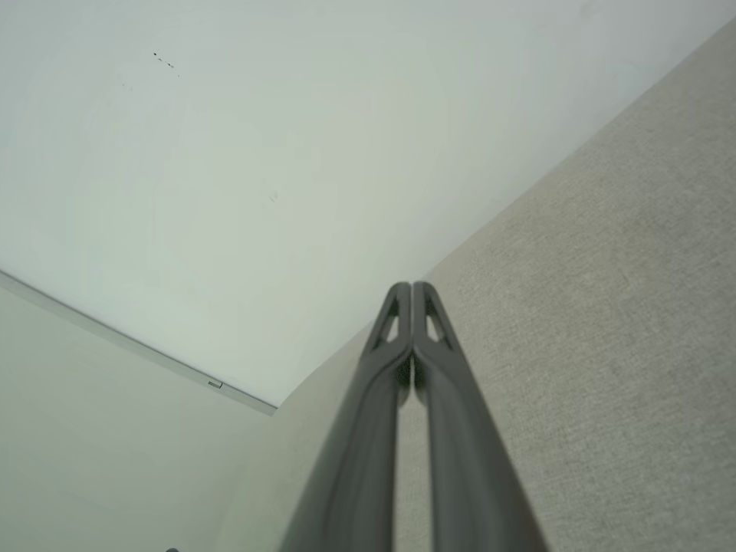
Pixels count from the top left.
How far from the camera would you say the point at (589, 326) is?
Answer: 23.6cm.
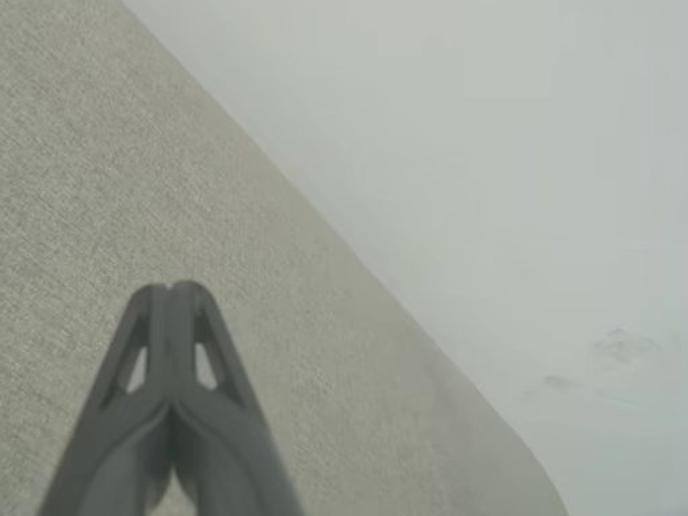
How far from the camera would you say the point at (65, 62) is?
Answer: 30.1cm.
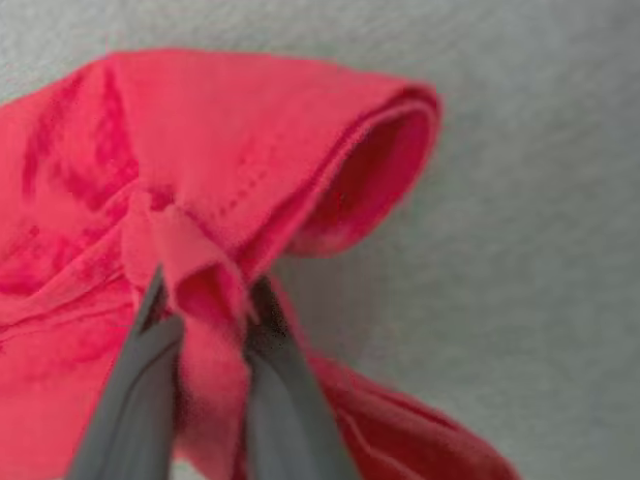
How far from the camera would you say the point at (524, 101) is?
Answer: 14.1cm.
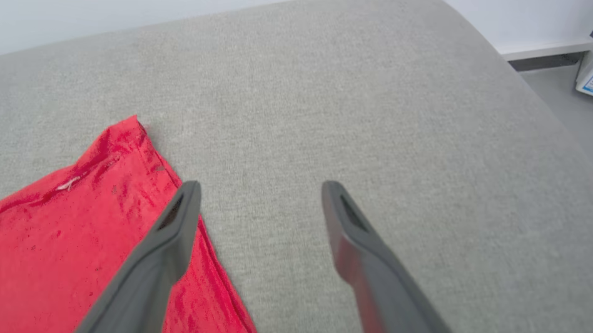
How far from the camera would you say the point at (373, 132) is?
Answer: 26.2cm.
